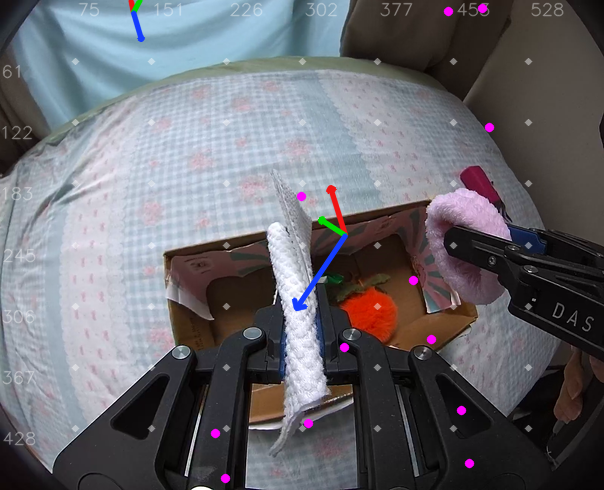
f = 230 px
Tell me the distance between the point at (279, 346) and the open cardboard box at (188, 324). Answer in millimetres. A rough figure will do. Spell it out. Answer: one hundred seventy-one millimetres
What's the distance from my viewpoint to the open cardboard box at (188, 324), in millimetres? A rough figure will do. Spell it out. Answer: one hundred ninety-eight millimetres
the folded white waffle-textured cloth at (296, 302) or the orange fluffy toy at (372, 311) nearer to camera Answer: the folded white waffle-textured cloth
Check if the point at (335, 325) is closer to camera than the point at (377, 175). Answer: yep
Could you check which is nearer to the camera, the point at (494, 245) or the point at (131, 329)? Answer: the point at (494, 245)
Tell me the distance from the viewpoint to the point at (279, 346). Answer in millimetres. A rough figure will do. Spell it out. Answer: seventy-five millimetres
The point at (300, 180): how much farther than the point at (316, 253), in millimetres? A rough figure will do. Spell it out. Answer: sixty-eight millimetres
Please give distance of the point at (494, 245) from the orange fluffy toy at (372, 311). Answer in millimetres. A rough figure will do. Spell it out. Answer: one hundred seventy-six millimetres
